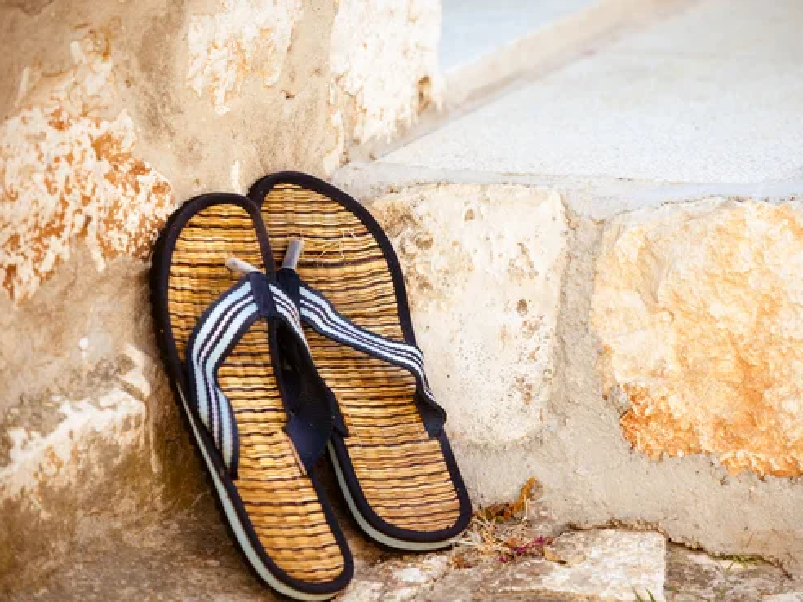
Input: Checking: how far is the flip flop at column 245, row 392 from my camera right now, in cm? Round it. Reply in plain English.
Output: From where the picture was taken, the flip flop at column 245, row 392 is about 111 centimetres away.
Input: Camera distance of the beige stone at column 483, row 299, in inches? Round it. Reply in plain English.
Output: The beige stone at column 483, row 299 sits 48 inches from the camera.
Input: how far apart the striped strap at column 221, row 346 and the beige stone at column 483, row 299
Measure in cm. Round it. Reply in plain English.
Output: In the real scene, the striped strap at column 221, row 346 and the beige stone at column 483, row 299 are separated by 21 centimetres, point to point.
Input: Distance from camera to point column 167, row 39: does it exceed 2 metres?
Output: No
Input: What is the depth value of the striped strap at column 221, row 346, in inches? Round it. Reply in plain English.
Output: Measured from the camera, the striped strap at column 221, row 346 is 43 inches away.
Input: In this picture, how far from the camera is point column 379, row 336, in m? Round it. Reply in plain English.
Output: Point column 379, row 336 has a depth from the camera of 1.18 metres.
